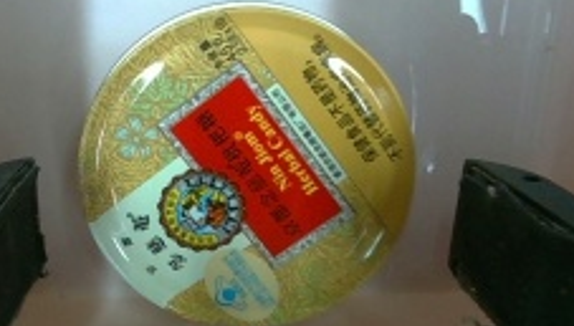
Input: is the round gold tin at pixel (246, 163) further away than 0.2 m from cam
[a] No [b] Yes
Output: [a]
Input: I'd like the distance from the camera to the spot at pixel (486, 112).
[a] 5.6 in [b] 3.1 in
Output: [a]
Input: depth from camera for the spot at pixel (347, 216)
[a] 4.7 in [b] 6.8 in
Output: [a]
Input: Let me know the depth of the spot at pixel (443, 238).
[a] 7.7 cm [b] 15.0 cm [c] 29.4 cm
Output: [b]
